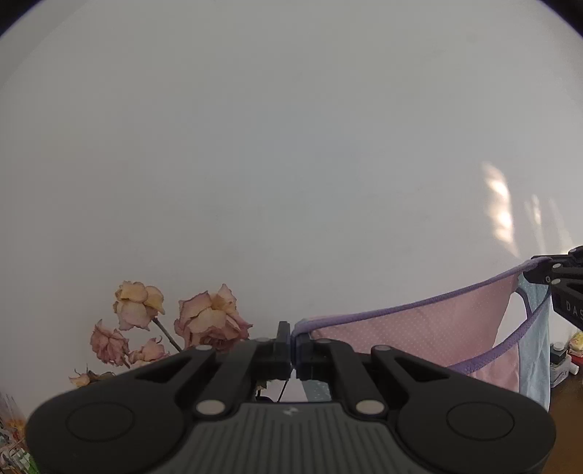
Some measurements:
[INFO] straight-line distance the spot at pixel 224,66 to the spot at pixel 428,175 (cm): 48.0
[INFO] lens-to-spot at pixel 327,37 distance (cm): 42.6
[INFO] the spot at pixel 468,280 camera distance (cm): 48.8
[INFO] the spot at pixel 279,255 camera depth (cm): 50.4
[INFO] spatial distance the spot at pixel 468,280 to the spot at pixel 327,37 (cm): 60.4
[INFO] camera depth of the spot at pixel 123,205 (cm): 51.1
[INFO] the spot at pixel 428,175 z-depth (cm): 46.5
